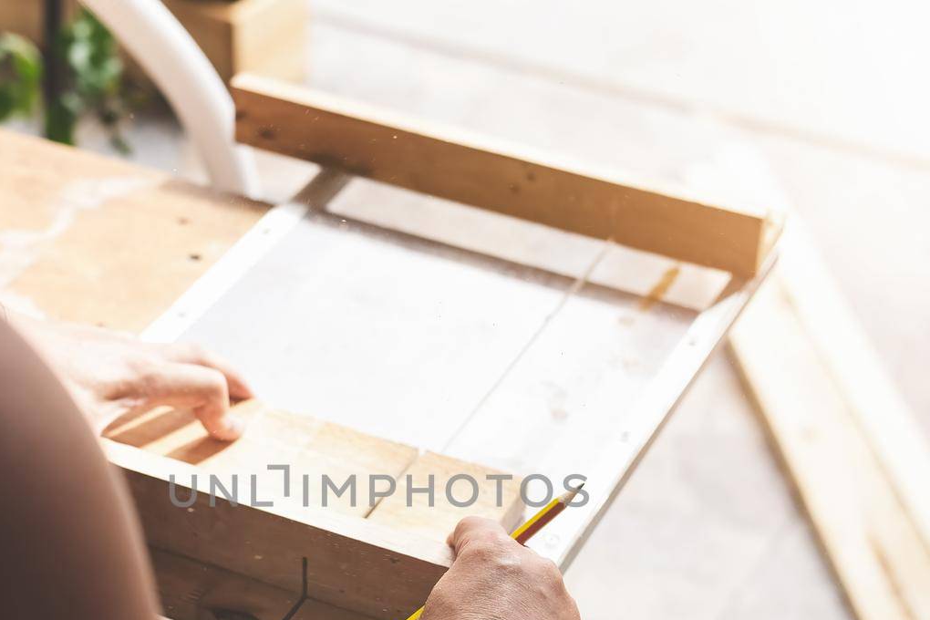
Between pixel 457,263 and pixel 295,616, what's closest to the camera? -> Pixel 457,263 and pixel 295,616 differ in depth, and the closer of them is pixel 295,616.
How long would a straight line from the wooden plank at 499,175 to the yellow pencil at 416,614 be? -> The yellow pencil at 416,614 lies at a distance from the wooden plank at 499,175 of about 44 cm.
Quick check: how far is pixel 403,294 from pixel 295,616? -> The distance of pixel 403,294 from pixel 295,616 is about 31 cm.
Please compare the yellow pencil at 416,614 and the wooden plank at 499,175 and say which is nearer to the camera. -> For the yellow pencil at 416,614 versus the wooden plank at 499,175, closer to the camera is the yellow pencil.
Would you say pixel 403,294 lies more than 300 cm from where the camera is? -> no
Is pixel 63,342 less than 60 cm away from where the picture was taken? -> no
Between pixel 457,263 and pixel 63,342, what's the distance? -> As the crow flies, pixel 457,263 to pixel 63,342 is 31 cm.
